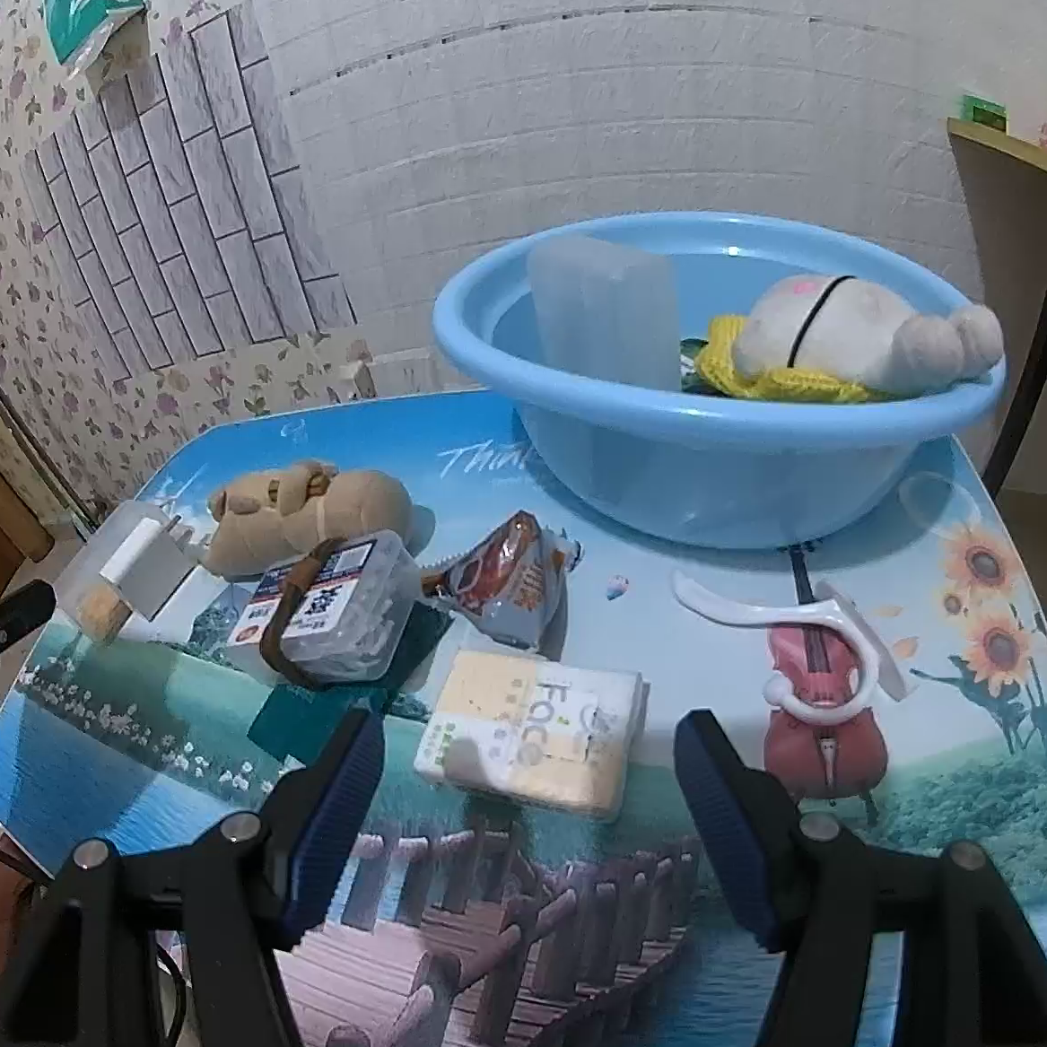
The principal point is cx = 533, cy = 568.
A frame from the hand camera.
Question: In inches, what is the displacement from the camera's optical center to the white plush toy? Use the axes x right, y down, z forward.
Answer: (4.3, -3.3, 5.9)

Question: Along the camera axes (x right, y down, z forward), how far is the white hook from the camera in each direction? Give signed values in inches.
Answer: (4.3, 0.6, 6.9)

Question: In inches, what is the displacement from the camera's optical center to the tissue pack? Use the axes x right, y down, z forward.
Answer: (0.1, 1.8, 6.2)

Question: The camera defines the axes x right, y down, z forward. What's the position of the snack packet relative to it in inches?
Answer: (-0.3, 0.2, 7.6)

